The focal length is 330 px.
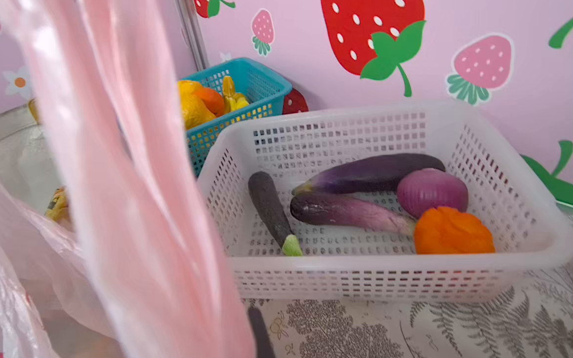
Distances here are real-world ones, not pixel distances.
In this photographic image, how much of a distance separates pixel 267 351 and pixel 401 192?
384 millimetres

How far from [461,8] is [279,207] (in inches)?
13.23

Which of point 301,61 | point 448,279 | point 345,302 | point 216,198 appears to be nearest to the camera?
point 448,279

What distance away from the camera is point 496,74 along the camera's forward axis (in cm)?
45.1

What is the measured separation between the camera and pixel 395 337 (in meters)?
0.362

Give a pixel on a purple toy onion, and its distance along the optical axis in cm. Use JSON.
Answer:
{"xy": [432, 191], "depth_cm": 40.7}

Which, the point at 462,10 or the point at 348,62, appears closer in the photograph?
the point at 462,10

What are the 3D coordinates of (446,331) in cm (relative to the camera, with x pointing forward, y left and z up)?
(36.1, -15.1, -13.5)

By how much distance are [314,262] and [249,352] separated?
0.232 m

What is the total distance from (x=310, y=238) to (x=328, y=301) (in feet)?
0.269

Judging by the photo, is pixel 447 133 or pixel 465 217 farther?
pixel 447 133

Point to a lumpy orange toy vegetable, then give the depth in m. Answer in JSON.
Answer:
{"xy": [452, 230], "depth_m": 0.364}

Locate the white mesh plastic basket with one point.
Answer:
[390,277]

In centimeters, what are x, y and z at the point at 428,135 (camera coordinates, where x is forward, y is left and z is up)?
(49.5, -19.7, 6.1)

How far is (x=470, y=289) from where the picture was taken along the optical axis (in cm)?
34.7

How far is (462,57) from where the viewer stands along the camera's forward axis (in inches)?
18.33

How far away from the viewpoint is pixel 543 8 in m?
0.387

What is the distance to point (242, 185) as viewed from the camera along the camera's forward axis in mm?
513

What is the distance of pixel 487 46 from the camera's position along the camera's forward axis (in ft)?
1.444

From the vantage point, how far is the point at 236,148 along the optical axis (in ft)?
1.679
